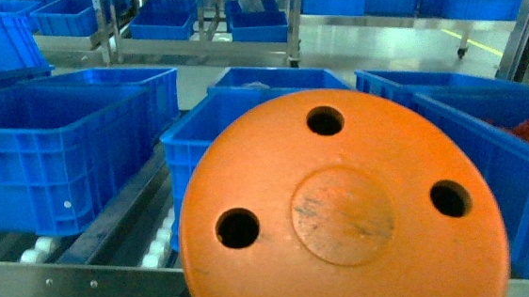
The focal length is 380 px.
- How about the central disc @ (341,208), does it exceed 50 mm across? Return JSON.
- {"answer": false}
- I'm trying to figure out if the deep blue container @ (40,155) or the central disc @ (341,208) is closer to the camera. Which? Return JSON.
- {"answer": "central disc"}
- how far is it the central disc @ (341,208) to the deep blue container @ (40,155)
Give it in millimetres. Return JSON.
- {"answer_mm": 531}
